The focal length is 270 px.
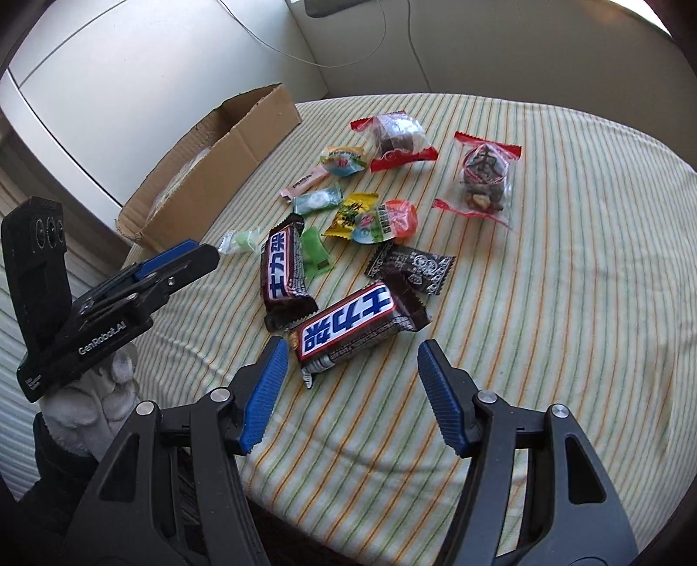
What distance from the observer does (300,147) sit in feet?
0.899

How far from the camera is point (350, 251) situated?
18.1 centimetres

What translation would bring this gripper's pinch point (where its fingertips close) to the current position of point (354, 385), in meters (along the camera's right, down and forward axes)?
(0.001, 0.023, 0.005)

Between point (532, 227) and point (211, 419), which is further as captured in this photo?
point (532, 227)

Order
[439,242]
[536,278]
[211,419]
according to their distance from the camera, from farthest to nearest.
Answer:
[439,242], [536,278], [211,419]

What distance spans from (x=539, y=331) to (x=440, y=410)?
0.264 feet

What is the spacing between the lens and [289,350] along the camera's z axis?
0.514 ft

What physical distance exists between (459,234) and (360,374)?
0.105 m

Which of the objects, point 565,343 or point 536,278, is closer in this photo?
point 565,343

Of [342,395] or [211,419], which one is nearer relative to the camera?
[211,419]

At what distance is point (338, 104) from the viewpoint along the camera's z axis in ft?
1.000

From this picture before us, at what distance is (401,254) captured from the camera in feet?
0.519

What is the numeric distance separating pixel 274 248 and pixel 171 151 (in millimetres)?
309

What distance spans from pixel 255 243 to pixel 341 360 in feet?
0.408

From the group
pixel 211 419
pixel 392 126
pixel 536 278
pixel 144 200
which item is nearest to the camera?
pixel 211 419

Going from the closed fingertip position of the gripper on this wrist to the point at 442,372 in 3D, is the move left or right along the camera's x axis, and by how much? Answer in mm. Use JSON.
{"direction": "right", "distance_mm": 32}

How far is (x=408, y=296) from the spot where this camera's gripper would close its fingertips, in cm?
3.9

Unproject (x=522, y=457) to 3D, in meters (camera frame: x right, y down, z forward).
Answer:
(0.085, 0.091, 0.089)

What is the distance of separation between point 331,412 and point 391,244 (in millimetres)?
108

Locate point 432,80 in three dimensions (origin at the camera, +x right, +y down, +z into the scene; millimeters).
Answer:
(197, -463, 495)

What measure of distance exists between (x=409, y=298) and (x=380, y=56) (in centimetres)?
64.9

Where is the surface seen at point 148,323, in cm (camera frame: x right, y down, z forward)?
(-10.1, 2.5, 10.5)

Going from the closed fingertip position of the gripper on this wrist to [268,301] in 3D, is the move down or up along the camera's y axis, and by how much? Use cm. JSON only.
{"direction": "up", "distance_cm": 2.0}

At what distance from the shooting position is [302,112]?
1.078 ft

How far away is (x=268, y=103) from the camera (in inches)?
9.99

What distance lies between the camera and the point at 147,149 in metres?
0.315

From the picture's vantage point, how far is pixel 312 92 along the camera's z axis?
0.608m
